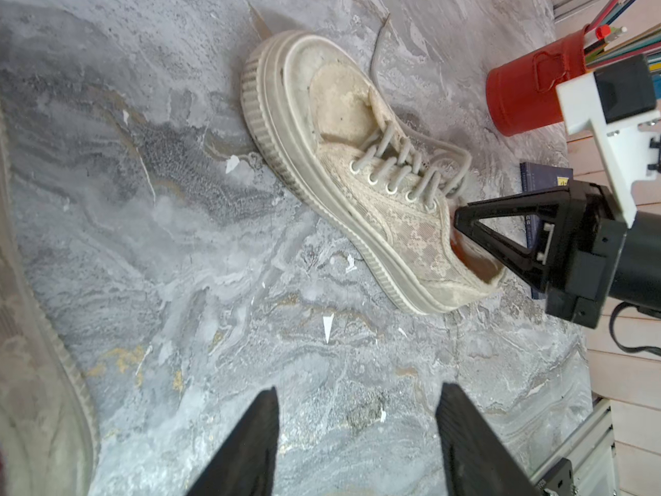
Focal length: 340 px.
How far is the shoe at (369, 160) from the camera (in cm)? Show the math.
Real size: about 23.1 cm
Edges: (262, 43), (491, 293)
Size in the image = sqrt((491 - 262)^2 + (293 - 43)^2) = 339 px
Depth = focal length * real size / size in the image = 340 * 23.1 / 339 = 23.2 cm
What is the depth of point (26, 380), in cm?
11.6
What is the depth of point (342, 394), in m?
0.261
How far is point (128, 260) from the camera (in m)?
0.185
